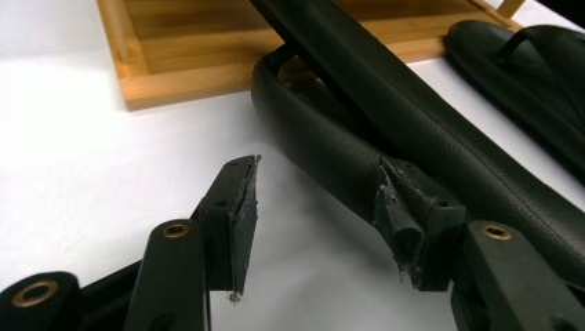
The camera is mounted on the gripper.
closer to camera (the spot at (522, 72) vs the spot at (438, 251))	spot at (438, 251)
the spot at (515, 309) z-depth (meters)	0.049
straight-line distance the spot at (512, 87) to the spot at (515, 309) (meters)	0.269
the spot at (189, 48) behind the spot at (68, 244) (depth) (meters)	0.092
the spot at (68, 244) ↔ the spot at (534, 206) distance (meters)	0.182
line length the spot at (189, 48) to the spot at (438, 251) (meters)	0.220
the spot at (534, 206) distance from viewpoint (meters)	0.089
